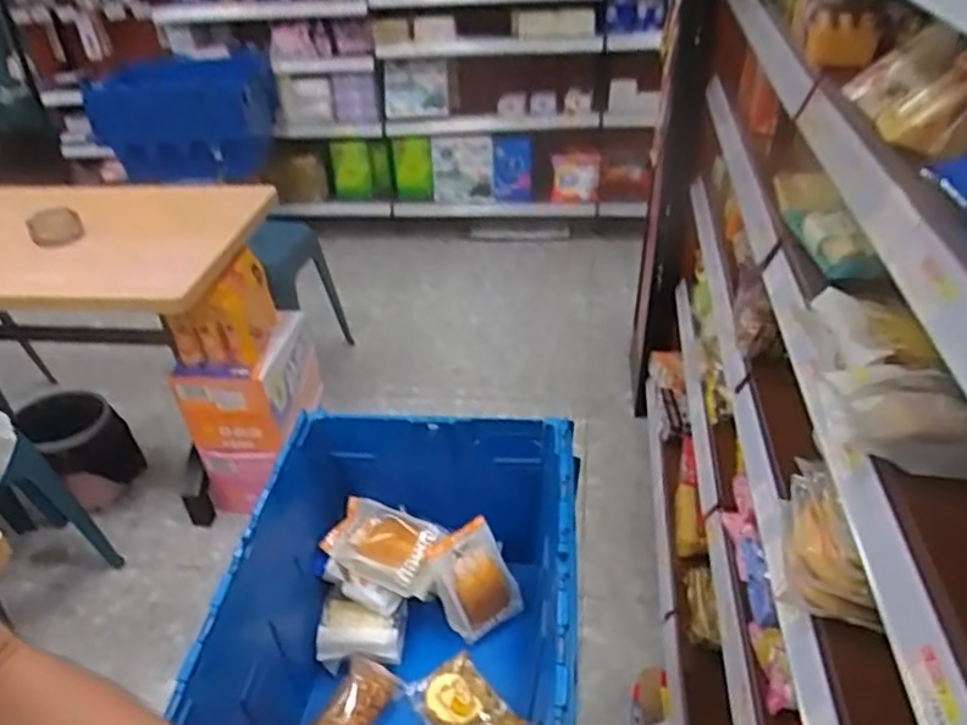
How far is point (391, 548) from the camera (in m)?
1.095
